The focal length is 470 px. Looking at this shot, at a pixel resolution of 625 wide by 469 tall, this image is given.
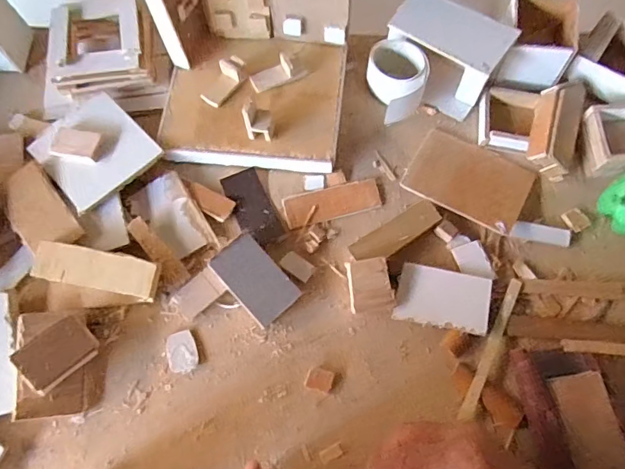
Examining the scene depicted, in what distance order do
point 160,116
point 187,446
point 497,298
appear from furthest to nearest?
1. point 160,116
2. point 497,298
3. point 187,446

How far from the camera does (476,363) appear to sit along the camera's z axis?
0.393 m

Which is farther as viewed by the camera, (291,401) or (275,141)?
(275,141)

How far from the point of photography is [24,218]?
42.0cm

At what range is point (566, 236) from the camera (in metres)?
0.436

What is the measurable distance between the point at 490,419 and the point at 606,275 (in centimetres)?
17.3

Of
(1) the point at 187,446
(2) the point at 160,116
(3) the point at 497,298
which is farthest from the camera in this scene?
(2) the point at 160,116

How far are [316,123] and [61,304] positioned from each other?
28.2 centimetres

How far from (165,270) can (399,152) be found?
253mm

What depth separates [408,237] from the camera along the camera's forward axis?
1.402 ft

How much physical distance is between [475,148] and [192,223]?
28.9cm

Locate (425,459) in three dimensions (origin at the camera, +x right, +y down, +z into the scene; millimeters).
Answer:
(70, 139, 289)

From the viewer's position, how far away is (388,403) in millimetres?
387

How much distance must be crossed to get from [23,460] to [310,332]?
0.816 ft

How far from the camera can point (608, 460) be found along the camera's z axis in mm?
356

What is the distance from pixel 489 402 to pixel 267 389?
7.22 inches

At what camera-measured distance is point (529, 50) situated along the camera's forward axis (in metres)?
0.454

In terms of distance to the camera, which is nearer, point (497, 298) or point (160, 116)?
point (497, 298)

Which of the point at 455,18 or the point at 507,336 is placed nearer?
the point at 507,336

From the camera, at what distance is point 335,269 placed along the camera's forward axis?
1.403 feet

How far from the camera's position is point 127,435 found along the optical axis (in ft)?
1.245

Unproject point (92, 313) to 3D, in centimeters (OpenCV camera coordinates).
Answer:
(-19.3, 6.9, 41.1)

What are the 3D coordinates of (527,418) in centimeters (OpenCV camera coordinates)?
(17.1, 14.6, 37.2)
